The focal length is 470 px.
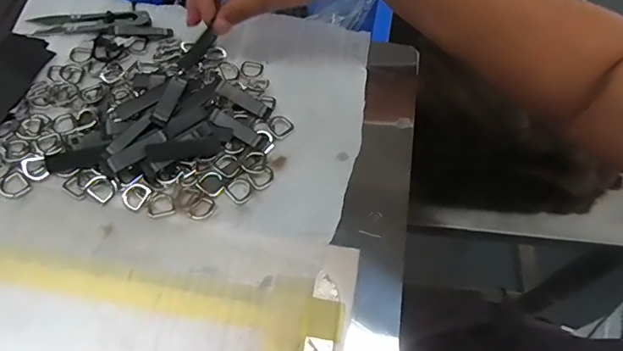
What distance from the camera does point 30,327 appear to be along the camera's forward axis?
0.284m

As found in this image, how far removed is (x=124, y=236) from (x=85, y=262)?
2.7cm

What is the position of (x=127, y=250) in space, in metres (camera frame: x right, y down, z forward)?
(-0.121, 0.049, 0.311)

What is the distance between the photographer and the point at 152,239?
1.036ft

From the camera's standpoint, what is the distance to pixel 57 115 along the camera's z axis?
0.361m

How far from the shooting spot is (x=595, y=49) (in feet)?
1.080

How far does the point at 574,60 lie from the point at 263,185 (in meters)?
0.236

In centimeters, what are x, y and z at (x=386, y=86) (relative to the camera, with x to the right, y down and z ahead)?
(8.1, -9.6, 51.0)

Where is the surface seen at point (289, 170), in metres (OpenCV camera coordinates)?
(-0.016, -0.003, 0.347)

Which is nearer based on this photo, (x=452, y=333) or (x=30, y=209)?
(x=30, y=209)

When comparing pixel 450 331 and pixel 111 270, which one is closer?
pixel 111 270

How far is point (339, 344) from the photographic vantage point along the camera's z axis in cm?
28.8

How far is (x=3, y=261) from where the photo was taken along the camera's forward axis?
0.302 meters

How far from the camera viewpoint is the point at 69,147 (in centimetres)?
33.6

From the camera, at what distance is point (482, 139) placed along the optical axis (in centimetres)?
51.2

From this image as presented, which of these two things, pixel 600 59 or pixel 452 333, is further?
pixel 452 333

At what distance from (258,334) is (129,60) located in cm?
24.6

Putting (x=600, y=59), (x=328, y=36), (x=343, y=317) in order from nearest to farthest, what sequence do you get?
(x=343, y=317)
(x=600, y=59)
(x=328, y=36)

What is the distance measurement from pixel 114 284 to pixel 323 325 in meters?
0.134

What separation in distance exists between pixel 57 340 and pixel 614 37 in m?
0.411

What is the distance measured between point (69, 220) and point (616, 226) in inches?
25.07

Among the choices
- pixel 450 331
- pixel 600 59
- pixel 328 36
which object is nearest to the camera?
pixel 600 59

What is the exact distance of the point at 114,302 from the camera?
0.293 metres
